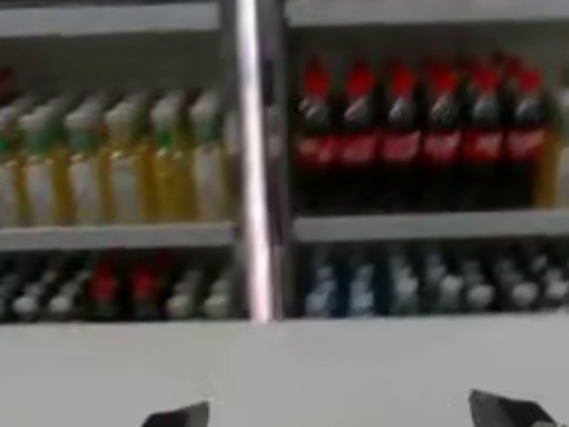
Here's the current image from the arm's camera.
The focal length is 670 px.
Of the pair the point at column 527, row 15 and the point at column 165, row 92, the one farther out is the point at column 165, row 92.
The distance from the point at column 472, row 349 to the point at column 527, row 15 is 69.5 cm.
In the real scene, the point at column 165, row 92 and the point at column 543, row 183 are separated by 76.1 cm, point to point.
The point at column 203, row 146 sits 117.7 cm from the camera.
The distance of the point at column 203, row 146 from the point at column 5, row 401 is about 68.7 cm.
